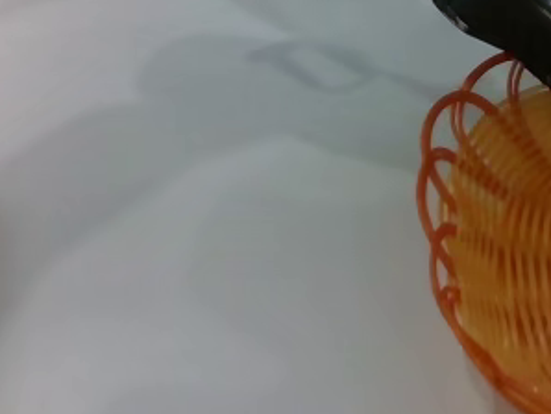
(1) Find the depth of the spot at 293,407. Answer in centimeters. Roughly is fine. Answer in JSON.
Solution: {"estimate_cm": 32}
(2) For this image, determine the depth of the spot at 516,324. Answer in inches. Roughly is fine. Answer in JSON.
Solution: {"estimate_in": 13}
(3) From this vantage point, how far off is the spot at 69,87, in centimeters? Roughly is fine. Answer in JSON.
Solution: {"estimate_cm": 48}
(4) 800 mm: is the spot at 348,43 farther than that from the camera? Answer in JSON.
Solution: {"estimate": false}
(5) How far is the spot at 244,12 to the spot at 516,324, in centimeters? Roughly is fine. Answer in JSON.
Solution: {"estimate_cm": 25}
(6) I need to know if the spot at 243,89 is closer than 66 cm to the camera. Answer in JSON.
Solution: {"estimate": true}
